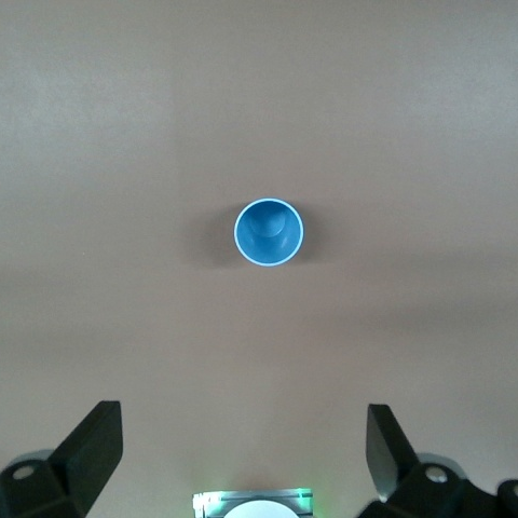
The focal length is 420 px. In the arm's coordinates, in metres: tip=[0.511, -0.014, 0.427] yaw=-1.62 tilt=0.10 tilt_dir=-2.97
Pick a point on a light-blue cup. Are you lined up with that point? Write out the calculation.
Light-blue cup: at (269, 229)
Going straight down, the gripper lands at: (258, 243)
Error right in the picture ≈ 0.015 m
Error up in the picture ≈ 0.014 m
Picture right, in the arm's axes = (cos(yaw), sin(yaw)) = (cos(-1.62), sin(-1.62)) = (-0.049, -0.999)
Picture up, in the arm's axes = (-sin(yaw), cos(yaw)) = (0.999, -0.049)
Move = error right × picture right + error up × picture up = 0.015 × (-0.049, -0.999) + 0.014 × (0.999, -0.049) = (0.013, -0.016) m
Target = tip + move = (0.511, -0.014) + (0.013, -0.016) = (0.524, -0.030) m
Length of the move = √(0.013² + (-0.016)²) = 0.021 m
Lined up (within 0.02 m)? 0.021 ≥ 0.02, so no
